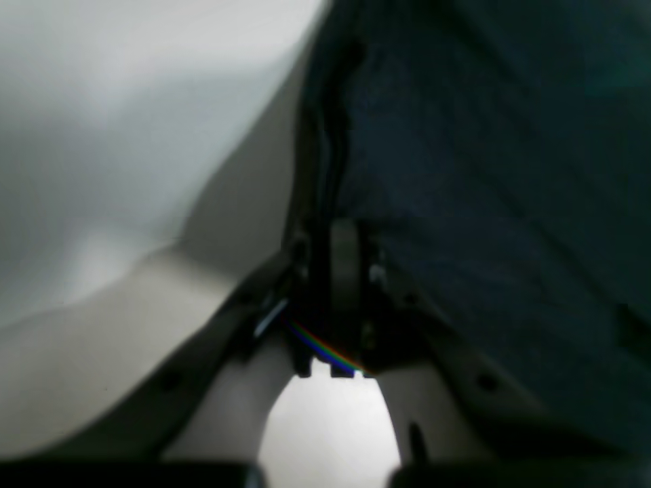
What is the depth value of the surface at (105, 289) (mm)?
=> 133 millimetres
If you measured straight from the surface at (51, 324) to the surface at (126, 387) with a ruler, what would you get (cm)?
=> 3.3 centimetres
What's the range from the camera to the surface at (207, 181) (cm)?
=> 14.5 centimetres
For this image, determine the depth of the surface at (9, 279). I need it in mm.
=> 124 millimetres
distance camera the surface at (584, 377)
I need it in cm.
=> 18.9 centimetres
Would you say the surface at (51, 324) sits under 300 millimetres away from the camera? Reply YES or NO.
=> YES
